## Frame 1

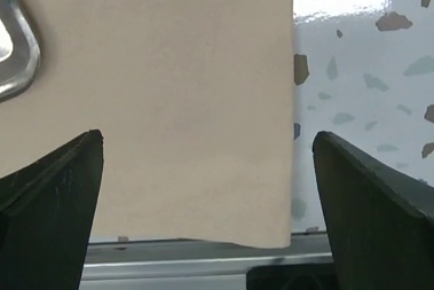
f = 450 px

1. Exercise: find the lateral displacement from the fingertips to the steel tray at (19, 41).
left by 11.7 centimetres
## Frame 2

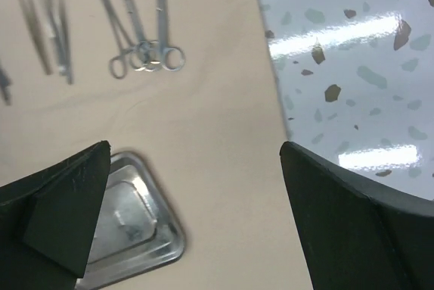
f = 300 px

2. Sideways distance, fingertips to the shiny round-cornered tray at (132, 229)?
left by 9.2 centimetres
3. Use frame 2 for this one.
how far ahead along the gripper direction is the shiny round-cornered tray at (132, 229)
approximately 5.9 centimetres
